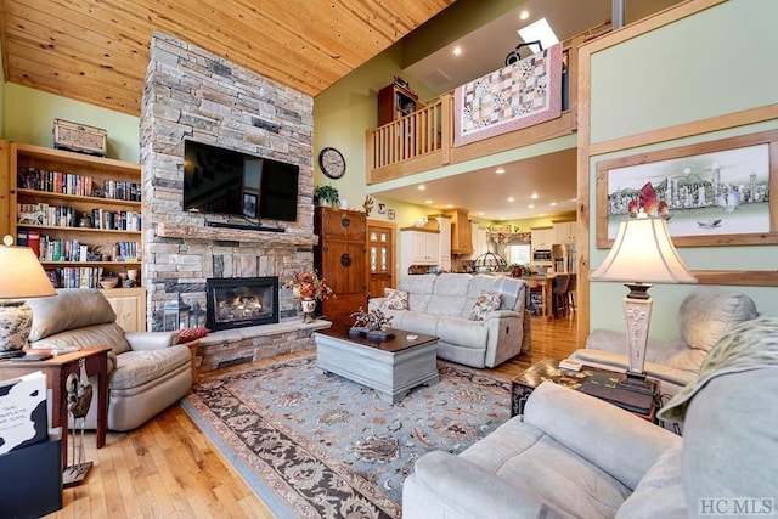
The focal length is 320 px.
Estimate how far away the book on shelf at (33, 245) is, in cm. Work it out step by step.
Opposite edges: (38, 231), (37, 258)
Physical span ≈ 27.2 cm
Span in the image = √((38 − 37)² + (258 − 231)²) = 27 px
Distance from the camera = focal length × physical span ÷ span in the image = 320 × 27.2 ÷ 27 = 322.4 cm
